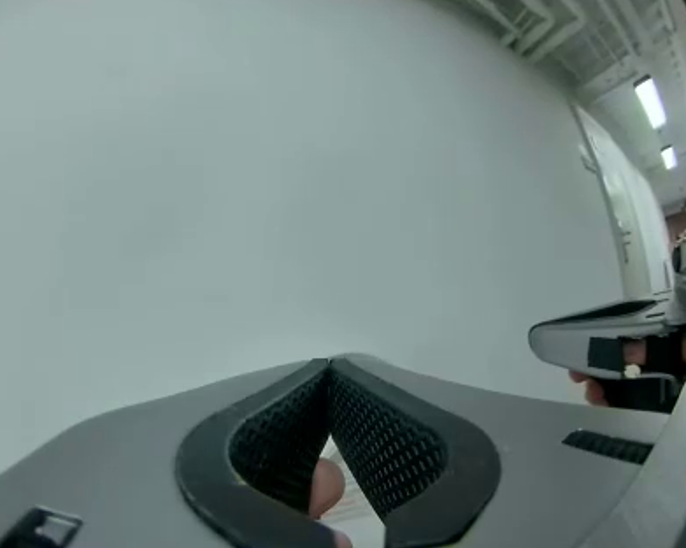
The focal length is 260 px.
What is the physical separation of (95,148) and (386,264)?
2.089 feet

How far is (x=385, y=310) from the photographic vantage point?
0.538 m

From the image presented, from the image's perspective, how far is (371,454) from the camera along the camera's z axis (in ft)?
0.296

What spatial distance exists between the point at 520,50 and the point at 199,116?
2.010 m

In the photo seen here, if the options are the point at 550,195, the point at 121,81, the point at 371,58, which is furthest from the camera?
the point at 550,195

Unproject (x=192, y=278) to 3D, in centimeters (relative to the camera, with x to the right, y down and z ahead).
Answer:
(-25.1, 1.3, 40.4)

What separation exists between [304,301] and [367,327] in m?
0.135

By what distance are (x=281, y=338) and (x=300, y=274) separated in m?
0.117

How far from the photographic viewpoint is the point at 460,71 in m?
0.838

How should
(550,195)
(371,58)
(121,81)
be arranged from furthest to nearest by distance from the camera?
(550,195) > (371,58) > (121,81)

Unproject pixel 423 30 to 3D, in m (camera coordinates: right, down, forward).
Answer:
(0.361, -0.985, 0.803)

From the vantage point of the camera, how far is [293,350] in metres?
0.455

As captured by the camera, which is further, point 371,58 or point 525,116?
point 525,116

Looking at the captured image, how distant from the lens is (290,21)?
553 millimetres

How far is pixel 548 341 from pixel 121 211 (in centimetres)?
59.5

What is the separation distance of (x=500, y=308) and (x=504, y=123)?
2.469ft

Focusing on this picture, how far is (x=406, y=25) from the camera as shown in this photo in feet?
2.506

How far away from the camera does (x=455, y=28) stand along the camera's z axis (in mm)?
929

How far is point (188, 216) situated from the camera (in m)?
0.412

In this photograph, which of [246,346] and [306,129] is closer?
[246,346]

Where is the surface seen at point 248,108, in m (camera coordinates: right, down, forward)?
(-0.203, -0.356, 0.477)

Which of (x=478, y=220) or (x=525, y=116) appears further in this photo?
(x=525, y=116)

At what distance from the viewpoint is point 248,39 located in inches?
19.49
